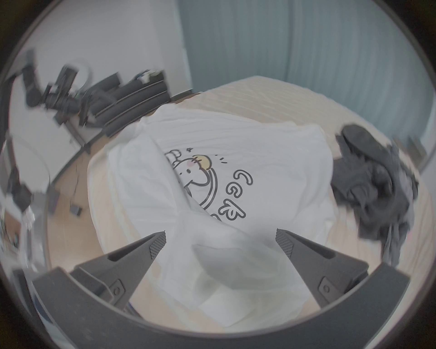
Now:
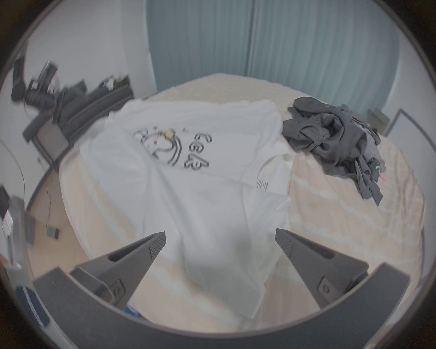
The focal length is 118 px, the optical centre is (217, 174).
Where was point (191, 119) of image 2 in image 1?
[231, 144]
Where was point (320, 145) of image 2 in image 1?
[365, 207]
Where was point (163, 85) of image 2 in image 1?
[199, 83]
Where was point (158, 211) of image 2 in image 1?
[188, 266]
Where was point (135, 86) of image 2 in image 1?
[170, 81]
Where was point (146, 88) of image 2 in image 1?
[181, 85]
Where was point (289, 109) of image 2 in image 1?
[337, 138]
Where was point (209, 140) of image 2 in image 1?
[249, 183]
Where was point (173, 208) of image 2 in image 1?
[204, 268]
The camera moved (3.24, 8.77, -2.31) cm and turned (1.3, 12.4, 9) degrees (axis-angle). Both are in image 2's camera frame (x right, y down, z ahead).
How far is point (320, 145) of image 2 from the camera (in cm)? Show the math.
Same point in image 1: (365, 207)
Lens distortion: too large to triangulate
Depth ≈ 21.6 cm
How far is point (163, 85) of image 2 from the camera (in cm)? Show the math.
Same point in image 1: (199, 83)
Lens distortion: too large to triangulate
Depth ≈ 161.1 cm
